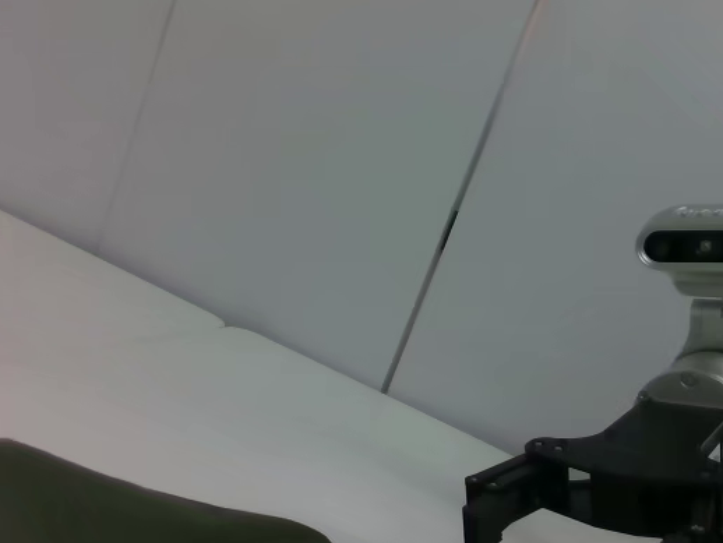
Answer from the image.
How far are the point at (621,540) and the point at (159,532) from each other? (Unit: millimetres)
Close to 429 millimetres.

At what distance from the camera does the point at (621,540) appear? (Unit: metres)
0.706 metres.

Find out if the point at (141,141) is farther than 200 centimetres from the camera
no

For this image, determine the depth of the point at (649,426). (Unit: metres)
It's 0.389 metres away.

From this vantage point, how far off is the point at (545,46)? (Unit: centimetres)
Depth: 81.2 centimetres.

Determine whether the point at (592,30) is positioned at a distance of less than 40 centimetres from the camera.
no

